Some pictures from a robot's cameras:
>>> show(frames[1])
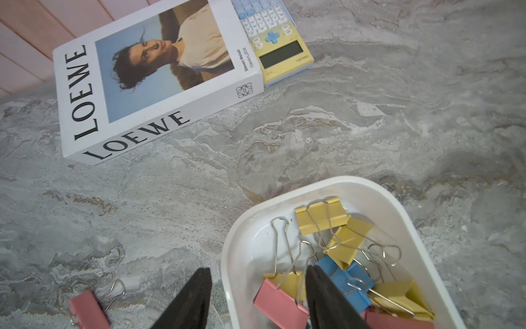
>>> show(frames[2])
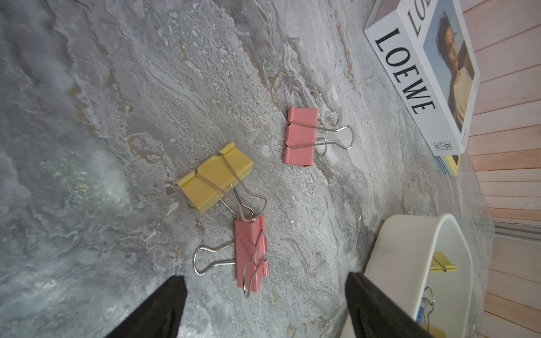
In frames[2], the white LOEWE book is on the right.
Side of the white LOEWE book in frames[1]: left.
